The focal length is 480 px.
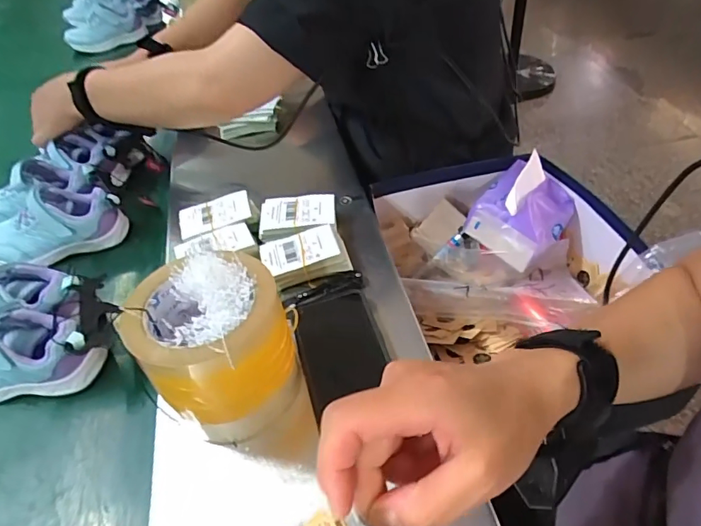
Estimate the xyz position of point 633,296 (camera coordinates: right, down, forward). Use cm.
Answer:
(20.1, 2.4, 32.4)

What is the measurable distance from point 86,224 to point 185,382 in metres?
0.347

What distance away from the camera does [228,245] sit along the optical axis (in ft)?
1.709

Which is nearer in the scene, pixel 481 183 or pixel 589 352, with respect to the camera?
pixel 589 352

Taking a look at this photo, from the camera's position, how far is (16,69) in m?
1.157

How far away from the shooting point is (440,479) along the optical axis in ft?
0.654

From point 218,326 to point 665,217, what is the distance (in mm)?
1629

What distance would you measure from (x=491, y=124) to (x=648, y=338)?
491 millimetres

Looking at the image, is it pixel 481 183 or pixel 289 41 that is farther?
pixel 481 183

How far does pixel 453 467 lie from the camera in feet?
0.657

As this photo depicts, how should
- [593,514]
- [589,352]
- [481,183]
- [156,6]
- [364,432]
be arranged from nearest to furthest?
[364,432] → [589,352] → [593,514] → [481,183] → [156,6]

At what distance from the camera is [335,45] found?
1.791ft

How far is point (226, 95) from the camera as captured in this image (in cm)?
55.3

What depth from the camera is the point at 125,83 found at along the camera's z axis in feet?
1.893

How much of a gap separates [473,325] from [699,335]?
0.962 ft

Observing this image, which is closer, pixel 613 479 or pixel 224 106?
pixel 613 479

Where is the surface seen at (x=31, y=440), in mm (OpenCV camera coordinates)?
(-276, 155, 445)

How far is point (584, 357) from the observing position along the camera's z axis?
0.818 ft

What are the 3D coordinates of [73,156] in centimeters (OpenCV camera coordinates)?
(-37.7, -14.6, 69.6)

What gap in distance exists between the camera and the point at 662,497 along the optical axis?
330 mm

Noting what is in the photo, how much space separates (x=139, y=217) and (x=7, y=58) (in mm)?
872

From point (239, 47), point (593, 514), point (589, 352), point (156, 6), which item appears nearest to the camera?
point (589, 352)

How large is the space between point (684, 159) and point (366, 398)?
7.611 ft
